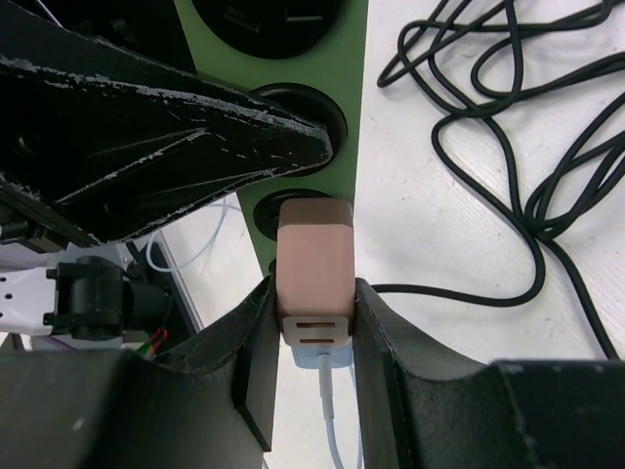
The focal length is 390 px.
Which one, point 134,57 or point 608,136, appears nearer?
point 134,57

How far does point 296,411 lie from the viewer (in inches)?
2.52

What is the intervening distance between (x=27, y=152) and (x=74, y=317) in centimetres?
35.5

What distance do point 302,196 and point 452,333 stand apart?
247 millimetres

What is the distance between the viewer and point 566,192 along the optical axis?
30.8 cm

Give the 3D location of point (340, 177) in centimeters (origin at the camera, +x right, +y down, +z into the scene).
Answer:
(0.7, -2.3, 13.9)

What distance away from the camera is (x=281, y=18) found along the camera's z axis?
3.66 inches

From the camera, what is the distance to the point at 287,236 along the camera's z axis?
0.433ft

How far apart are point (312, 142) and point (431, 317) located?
0.893ft

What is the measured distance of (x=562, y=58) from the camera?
33.0 centimetres

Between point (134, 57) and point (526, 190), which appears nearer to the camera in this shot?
point (134, 57)

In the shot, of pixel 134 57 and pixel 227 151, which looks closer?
pixel 134 57

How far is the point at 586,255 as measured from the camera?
0.965ft

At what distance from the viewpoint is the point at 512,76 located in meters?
0.348

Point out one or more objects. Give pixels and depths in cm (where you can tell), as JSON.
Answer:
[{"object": "socket", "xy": [337, 107], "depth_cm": 11.3}, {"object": "plug", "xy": [313, 264], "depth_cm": 12.8}, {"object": "white cable", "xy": [331, 421]}]

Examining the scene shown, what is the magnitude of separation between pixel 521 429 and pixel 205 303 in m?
0.501

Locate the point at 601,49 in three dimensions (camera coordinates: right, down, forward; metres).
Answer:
(0.233, -0.159, 0.315)

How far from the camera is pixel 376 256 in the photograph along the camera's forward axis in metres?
0.385
